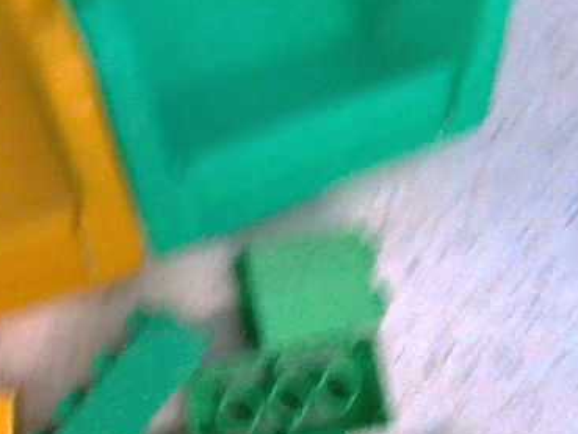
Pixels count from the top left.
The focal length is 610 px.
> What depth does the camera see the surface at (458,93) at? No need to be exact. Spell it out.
Twenty centimetres
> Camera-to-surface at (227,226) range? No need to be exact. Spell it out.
Eighteen centimetres
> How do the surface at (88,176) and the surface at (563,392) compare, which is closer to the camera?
The surface at (88,176)
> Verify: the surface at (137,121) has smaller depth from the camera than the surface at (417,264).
Yes
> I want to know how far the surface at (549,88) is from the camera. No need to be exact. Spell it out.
Twenty-six centimetres
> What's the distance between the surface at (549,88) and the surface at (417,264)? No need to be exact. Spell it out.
Nine centimetres
